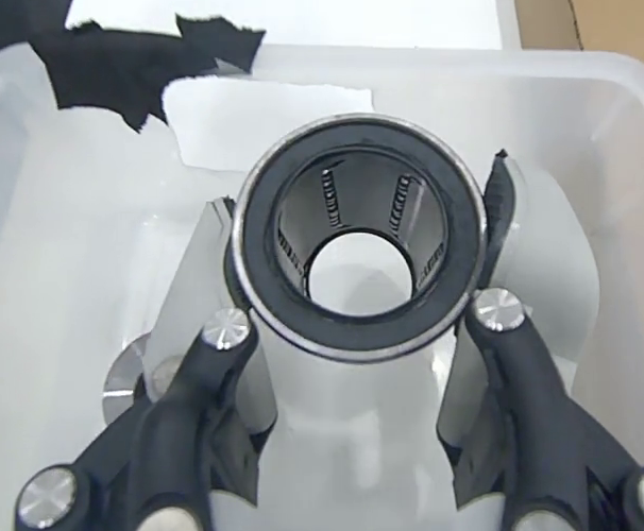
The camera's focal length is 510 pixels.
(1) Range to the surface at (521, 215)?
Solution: Around 97 mm.
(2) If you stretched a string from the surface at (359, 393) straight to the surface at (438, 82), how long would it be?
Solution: Around 125 mm.
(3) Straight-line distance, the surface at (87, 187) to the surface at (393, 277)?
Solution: Around 127 mm.
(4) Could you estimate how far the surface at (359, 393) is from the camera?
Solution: Around 207 mm.
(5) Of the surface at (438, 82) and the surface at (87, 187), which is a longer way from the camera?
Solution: The surface at (87, 187).
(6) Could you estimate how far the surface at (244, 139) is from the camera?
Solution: Around 178 mm.
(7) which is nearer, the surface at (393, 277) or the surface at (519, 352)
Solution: The surface at (519, 352).
